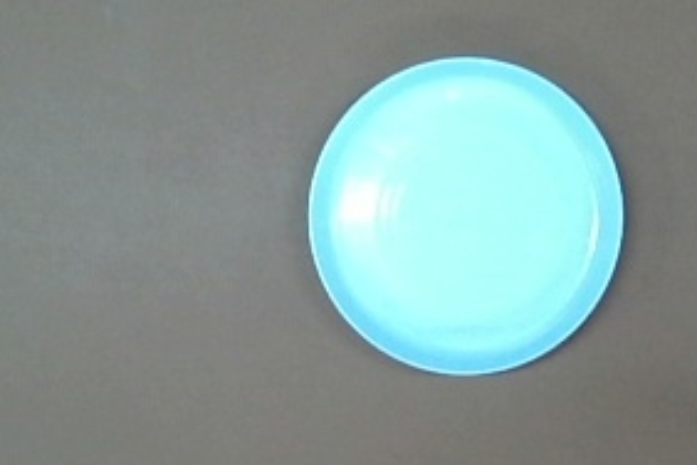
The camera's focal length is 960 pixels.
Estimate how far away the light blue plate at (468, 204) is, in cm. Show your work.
True size ≈ 18.6 cm
Edges: (465, 58), (465, 374)
Apparent size = 374 − 58 = 316 px
Depth = focal length × true size ÷ apparent size = 960 × 18.6 ÷ 316 = 56.5 cm
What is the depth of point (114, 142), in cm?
58.3
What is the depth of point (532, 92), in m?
0.56
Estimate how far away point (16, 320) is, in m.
0.59
